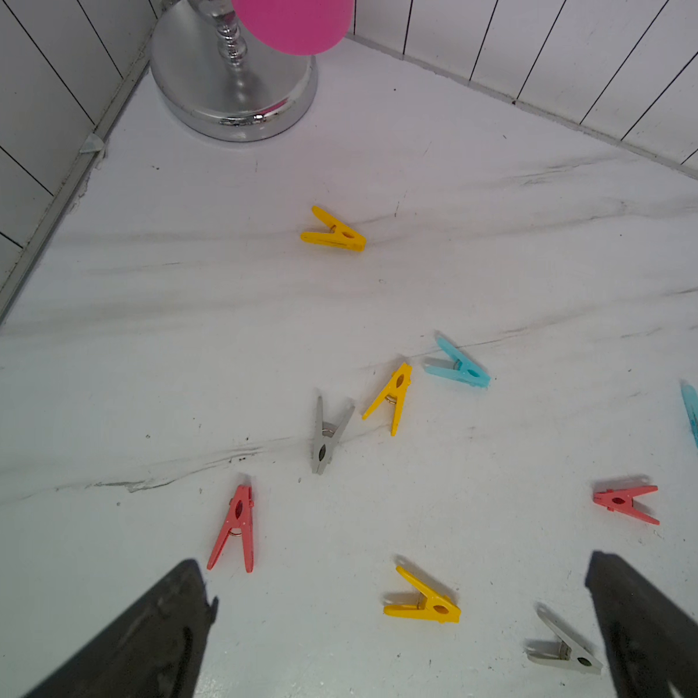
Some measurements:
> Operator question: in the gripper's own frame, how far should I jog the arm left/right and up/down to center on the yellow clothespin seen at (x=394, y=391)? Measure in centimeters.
0.8 to the right; 8.6 down
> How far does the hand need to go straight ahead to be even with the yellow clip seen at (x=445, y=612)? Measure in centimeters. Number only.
11.6
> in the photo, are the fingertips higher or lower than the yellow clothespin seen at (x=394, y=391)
lower
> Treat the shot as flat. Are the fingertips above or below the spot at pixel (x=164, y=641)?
above
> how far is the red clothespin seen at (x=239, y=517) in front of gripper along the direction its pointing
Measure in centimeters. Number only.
14.0
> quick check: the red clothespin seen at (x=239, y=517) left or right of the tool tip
left
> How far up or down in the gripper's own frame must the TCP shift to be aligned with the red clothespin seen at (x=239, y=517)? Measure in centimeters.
14.2 down
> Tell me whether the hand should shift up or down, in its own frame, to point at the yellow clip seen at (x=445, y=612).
down
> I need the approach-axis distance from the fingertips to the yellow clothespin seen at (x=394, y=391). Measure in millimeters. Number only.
210
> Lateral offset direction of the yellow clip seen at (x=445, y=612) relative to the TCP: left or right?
right
